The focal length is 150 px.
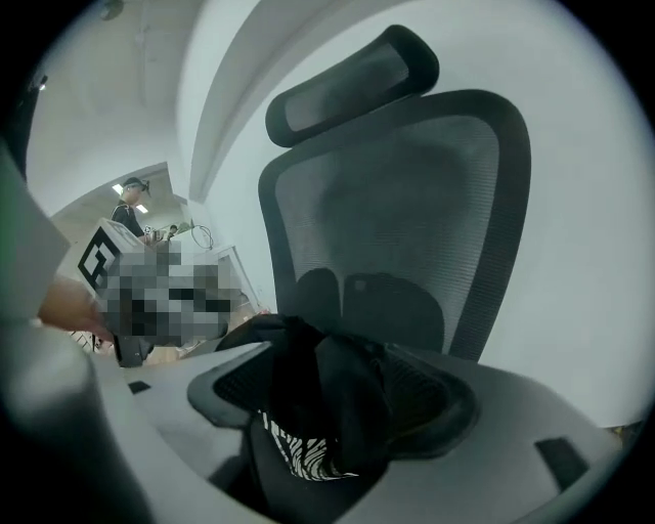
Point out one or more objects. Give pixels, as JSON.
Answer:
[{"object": "person", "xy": [127, 215]}, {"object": "bag", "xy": [329, 400]}]

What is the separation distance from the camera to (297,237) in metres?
0.362

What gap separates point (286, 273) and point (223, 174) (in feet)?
3.074

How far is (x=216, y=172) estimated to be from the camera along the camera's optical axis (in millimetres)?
886

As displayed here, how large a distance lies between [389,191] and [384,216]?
0.039 metres

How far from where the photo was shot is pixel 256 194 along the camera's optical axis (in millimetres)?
636

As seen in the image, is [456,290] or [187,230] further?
[187,230]

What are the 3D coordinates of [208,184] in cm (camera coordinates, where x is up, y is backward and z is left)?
(72.5, -110.9, 109.3)

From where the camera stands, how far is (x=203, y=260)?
104.1 centimetres

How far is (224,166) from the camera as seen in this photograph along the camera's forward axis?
758mm

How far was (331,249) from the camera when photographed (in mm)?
302

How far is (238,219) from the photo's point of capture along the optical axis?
0.886 meters

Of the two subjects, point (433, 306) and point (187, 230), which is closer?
point (433, 306)

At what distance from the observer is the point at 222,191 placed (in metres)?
0.923

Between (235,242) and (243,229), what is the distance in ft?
0.908

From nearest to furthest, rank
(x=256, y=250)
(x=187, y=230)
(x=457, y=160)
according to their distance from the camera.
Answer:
1. (x=457, y=160)
2. (x=256, y=250)
3. (x=187, y=230)

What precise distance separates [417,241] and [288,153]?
33.8cm

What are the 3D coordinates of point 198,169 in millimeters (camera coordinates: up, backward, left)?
(764, -908, 1048)
